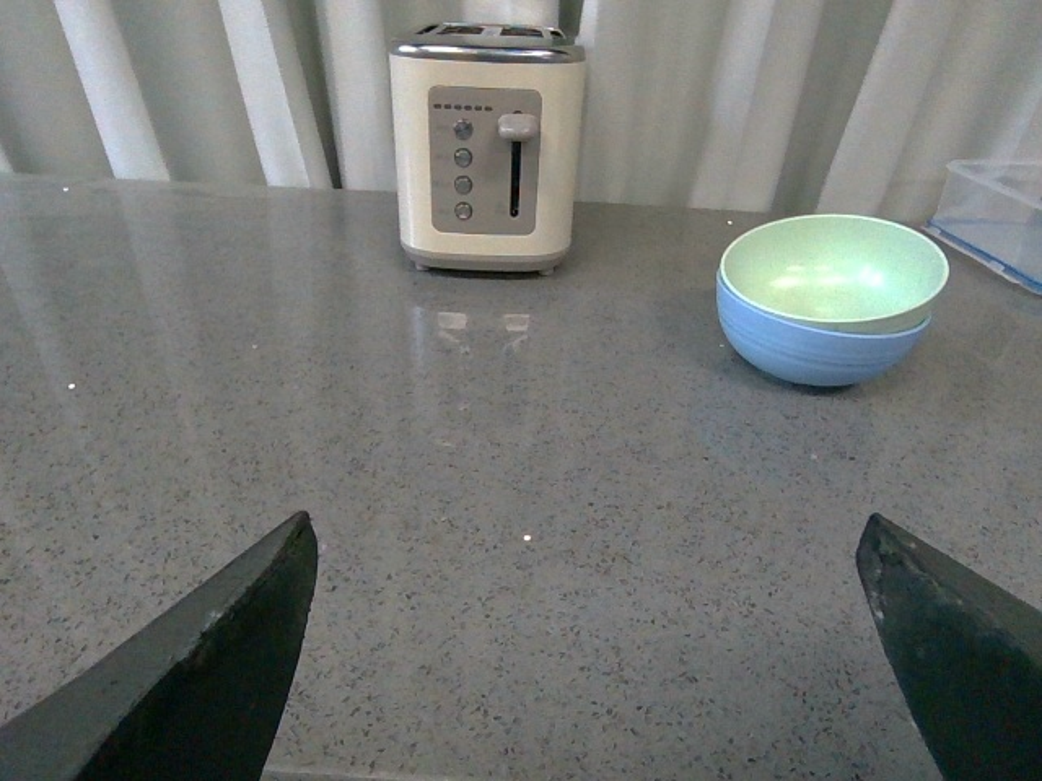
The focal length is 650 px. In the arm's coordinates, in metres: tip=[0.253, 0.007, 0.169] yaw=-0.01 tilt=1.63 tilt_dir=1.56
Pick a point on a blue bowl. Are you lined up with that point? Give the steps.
Blue bowl: at (790, 350)
Spot straight below the gripper: below the picture
Error right in the picture ≈ 0.155 m
Error up in the picture ≈ 0.276 m
Picture right, in the arm's axes = (cos(yaw), sin(yaw)) = (cos(-0.01), sin(-0.01)) = (1.000, -0.010)
Picture up, in the arm's axes = (-sin(yaw), cos(yaw)) = (0.010, 1.000)
Move = error right · picture right + error up · picture up = 0.155 · (1.000, -0.010) + 0.276 · (0.010, 1.000) = (0.158, 0.274) m
Target = tip + move = (0.253, 0.007) + (0.158, 0.274) = (0.411, 0.281) m
Distance to move = √(0.158² + 0.274²) = 0.316 m
Lined up (within 0.02 m)? 0.316 ≥ 0.02, so no
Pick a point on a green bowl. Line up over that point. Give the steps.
Green bowl: at (834, 272)
Spot straight below the gripper: below the picture
Error right in the picture ≈ 0.218 m
Error up in the picture ≈ 0.371 m
Picture right, in the arm's axes = (cos(yaw), sin(yaw)) = (cos(-0.01), sin(-0.01)) = (1.000, -0.010)
Picture up, in the arm's axes = (-sin(yaw), cos(yaw)) = (0.010, 1.000)
Move = error right · picture right + error up · picture up = 0.218 · (1.000, -0.010) + 0.371 · (0.010, 1.000) = (0.222, 0.369) m
Target = tip + move = (0.253, 0.007) + (0.222, 0.369) = (0.475, 0.376) m
Distance to move = √(0.222² + 0.369²) = 0.431 m
Lined up already (within 0.02 m)? 0.431 ≥ 0.02, so no
